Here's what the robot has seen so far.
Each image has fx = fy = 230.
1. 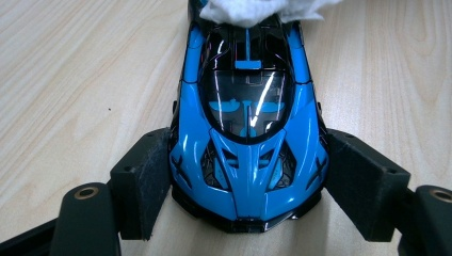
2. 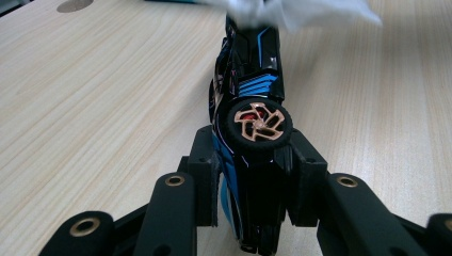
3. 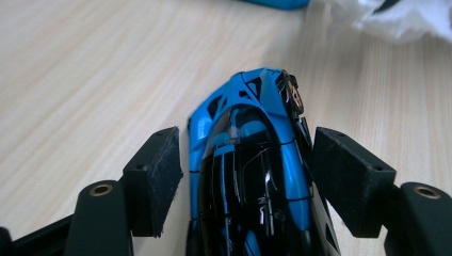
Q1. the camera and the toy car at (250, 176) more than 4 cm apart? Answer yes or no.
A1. yes

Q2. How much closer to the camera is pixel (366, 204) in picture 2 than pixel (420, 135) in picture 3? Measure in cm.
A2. 11.1

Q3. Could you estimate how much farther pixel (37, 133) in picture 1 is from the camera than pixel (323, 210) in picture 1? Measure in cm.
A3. 2.3

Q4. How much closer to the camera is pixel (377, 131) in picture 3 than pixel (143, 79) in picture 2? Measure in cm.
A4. 3.2

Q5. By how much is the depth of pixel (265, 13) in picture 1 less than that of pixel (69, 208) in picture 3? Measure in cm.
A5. 4.3

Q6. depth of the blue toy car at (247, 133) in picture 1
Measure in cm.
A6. 8.7

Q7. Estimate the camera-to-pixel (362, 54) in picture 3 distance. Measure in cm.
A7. 21.4

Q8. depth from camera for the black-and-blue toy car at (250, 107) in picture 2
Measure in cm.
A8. 7.4

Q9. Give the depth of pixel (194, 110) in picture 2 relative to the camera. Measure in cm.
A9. 17.4

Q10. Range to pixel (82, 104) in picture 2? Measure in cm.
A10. 19.1

